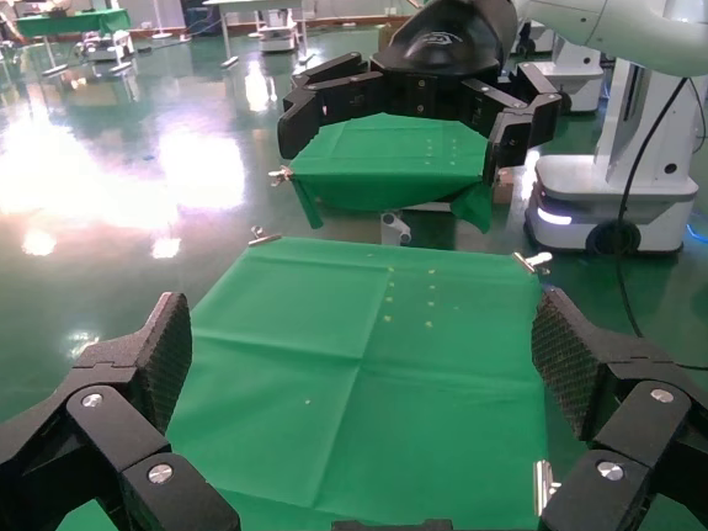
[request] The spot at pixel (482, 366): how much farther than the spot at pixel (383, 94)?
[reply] about 49.9 centimetres
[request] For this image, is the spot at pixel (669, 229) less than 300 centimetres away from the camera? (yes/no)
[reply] yes
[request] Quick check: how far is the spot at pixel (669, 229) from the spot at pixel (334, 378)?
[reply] about 172.5 centimetres
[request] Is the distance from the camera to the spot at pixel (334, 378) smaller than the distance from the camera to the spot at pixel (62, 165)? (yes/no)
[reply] yes
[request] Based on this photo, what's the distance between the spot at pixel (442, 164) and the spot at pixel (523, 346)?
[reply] about 74.3 centimetres
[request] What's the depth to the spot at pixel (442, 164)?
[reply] about 149.5 centimetres
